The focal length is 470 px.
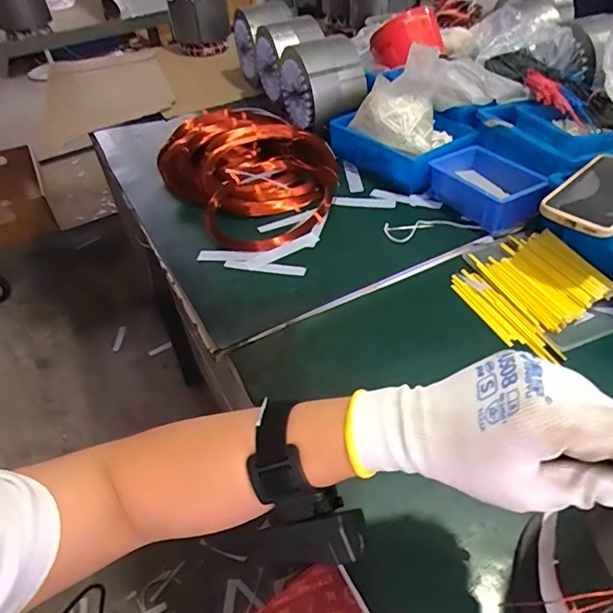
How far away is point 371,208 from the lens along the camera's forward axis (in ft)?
2.30

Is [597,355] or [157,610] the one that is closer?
[597,355]

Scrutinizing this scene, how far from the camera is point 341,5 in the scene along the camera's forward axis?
1.50m

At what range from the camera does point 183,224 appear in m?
0.74

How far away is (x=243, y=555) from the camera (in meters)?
1.10

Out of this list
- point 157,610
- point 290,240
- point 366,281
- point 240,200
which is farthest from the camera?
point 157,610

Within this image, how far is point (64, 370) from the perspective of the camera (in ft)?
5.08

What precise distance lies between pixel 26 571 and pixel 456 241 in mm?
570

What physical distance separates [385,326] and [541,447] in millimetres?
339

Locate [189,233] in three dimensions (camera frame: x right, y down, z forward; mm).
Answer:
(-182, -113, 732)

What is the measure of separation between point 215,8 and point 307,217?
91.4 centimetres

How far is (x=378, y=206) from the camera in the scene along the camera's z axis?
70.8 cm

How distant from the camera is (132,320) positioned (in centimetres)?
176.9

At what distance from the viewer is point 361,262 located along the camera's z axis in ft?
2.01

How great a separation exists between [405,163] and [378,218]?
104 mm

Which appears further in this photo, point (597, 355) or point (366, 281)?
point (366, 281)

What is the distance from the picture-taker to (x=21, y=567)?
0.793 ft

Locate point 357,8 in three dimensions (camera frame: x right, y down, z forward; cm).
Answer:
(14.7, -85.4, 135.3)

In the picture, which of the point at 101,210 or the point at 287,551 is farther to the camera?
the point at 101,210

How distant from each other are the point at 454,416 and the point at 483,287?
1.192 feet

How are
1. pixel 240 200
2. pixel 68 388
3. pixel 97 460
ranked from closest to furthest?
pixel 97 460 → pixel 240 200 → pixel 68 388

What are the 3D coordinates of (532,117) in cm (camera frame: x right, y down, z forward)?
(34.2, -28.5, 71.4)

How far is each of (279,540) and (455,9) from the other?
1287 mm
